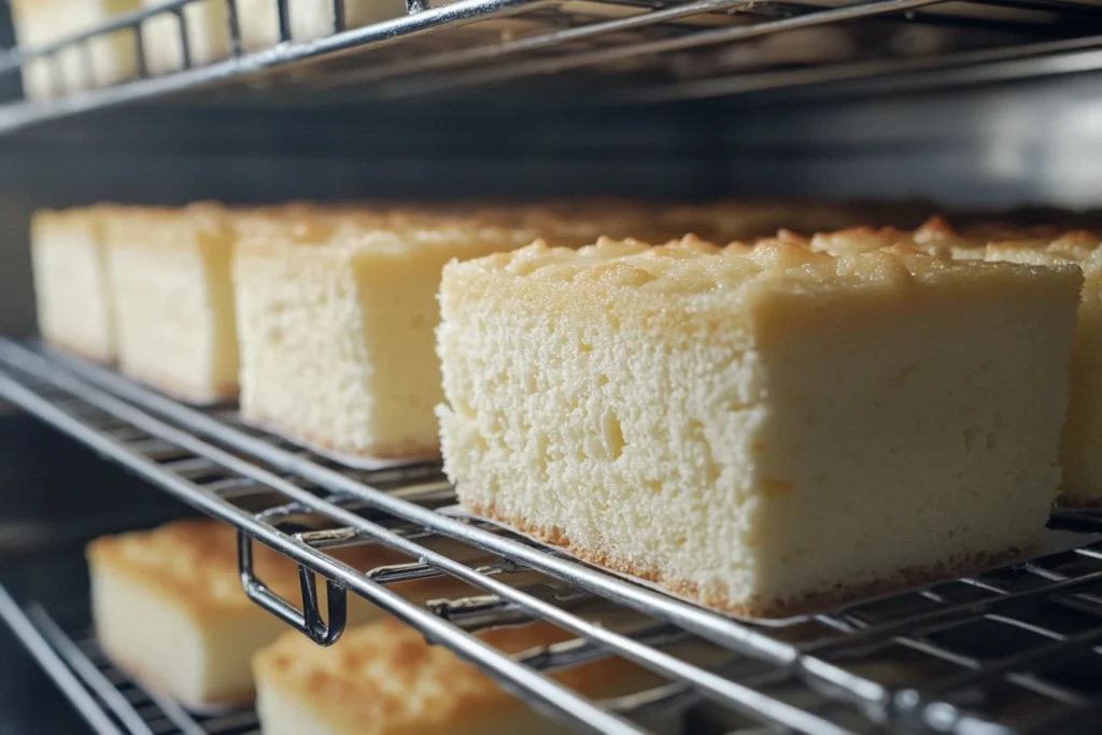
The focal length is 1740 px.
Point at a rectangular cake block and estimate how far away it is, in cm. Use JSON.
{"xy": [756, 413], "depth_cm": 29.1}
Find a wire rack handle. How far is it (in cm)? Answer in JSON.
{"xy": [287, 608], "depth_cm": 37.4}
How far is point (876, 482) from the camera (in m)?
0.302
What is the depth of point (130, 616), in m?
0.550
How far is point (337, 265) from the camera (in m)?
0.416
